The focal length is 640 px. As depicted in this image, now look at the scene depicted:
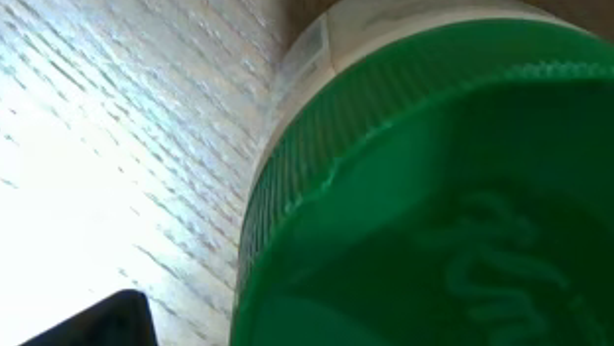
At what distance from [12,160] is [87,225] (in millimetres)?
20

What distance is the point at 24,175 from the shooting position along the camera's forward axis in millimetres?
148

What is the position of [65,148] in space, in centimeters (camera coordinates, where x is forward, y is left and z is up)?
(14.6, 4.9, 0.6)

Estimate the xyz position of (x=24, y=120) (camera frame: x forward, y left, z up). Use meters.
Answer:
(0.144, 0.057, 0.011)

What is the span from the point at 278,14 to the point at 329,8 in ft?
0.035

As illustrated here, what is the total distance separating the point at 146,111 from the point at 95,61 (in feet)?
0.046

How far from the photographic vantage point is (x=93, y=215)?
0.152m

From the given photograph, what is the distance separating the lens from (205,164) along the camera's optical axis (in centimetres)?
14.7

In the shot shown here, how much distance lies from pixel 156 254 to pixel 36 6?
0.192ft

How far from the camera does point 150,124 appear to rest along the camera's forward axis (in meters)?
0.144

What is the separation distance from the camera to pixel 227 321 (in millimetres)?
163

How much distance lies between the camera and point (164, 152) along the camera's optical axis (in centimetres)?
14.6

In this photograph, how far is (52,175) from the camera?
14.8 cm

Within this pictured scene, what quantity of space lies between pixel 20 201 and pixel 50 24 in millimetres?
39

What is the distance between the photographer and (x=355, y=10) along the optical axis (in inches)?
4.68

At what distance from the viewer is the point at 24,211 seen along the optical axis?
15.1 cm

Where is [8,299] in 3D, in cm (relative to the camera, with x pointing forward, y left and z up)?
(16.0, 6.4, -2.7)
